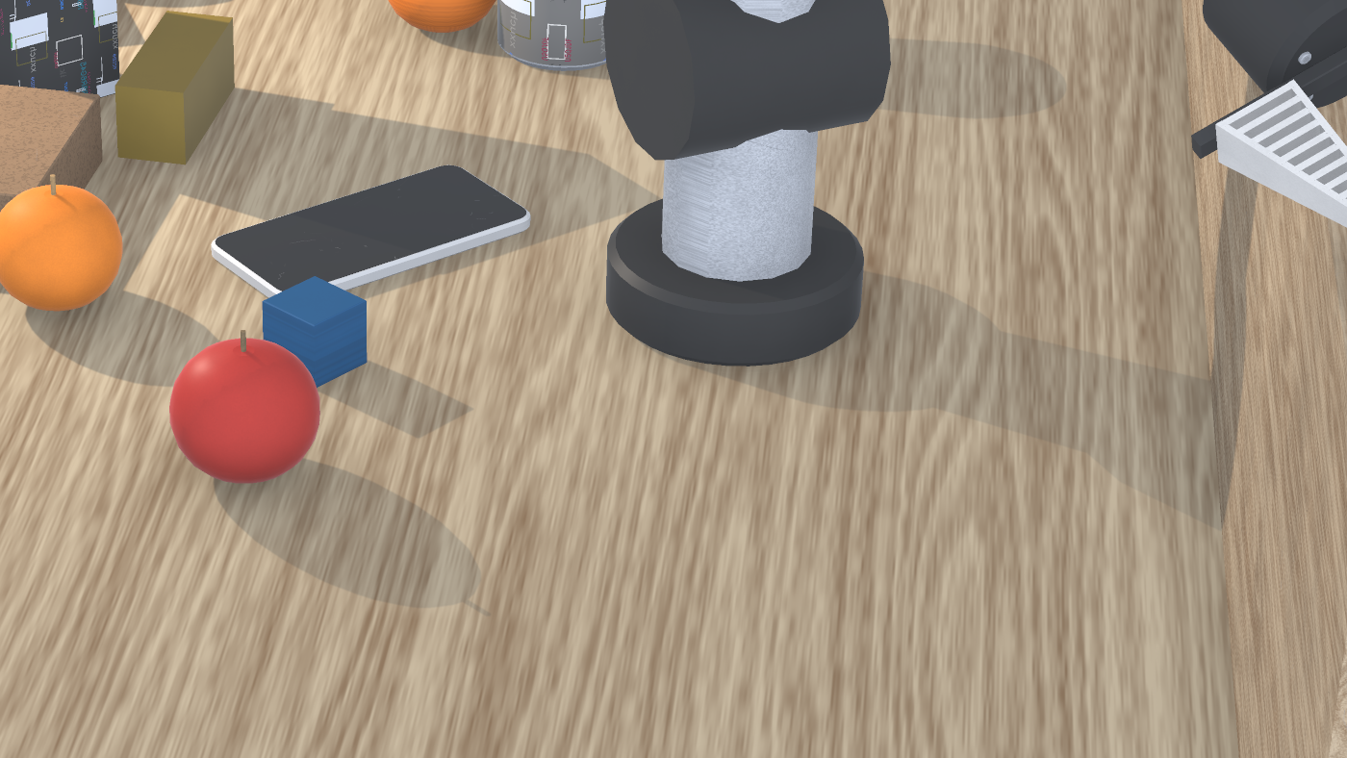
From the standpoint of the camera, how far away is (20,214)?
6.127 feet

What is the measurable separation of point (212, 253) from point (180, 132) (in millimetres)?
108

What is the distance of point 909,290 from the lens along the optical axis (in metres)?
1.945

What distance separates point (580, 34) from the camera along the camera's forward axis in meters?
2.139

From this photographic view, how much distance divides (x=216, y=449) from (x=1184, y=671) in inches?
17.43

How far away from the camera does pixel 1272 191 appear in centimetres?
163.5

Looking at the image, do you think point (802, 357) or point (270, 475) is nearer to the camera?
point (270, 475)

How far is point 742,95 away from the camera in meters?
1.804

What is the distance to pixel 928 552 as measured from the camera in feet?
5.688

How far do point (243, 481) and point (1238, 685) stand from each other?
0.459 metres

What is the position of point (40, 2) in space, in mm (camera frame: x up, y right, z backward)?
(201, -338, -2051)

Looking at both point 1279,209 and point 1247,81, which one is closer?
point 1279,209

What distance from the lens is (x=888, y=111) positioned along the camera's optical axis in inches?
83.59

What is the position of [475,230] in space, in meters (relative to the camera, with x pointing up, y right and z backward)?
(0.076, -0.101, -1.968)

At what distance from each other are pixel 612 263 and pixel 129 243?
256mm

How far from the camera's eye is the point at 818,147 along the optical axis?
2081mm

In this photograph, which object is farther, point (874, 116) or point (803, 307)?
point (874, 116)

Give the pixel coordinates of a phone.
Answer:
(372, 232)
